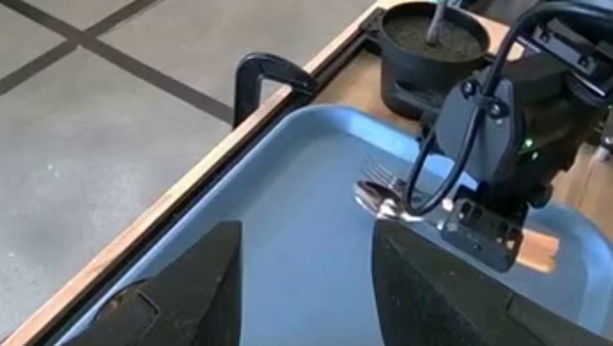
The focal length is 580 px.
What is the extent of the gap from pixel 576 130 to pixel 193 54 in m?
1.864

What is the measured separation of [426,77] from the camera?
2.070 feet

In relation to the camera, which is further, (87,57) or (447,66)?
(87,57)

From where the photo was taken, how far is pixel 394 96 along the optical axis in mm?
678

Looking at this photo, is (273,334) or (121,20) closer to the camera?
(273,334)

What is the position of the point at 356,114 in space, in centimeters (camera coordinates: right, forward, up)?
(5.5, 64.8, 6.6)

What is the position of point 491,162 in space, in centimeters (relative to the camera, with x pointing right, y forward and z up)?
(12.0, 38.3, 0.7)

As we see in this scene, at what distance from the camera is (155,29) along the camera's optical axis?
2207mm

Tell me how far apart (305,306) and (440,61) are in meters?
0.293

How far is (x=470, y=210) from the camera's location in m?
0.438

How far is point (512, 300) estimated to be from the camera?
0.077 meters

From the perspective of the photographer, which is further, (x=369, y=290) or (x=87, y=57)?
(x=87, y=57)

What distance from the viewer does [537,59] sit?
0.375 m

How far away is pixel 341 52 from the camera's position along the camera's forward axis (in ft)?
2.457

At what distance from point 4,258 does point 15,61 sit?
2.882 feet

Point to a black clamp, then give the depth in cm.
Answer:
[248, 75], 68.6 cm

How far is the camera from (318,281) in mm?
518

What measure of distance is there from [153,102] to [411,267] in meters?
1.915
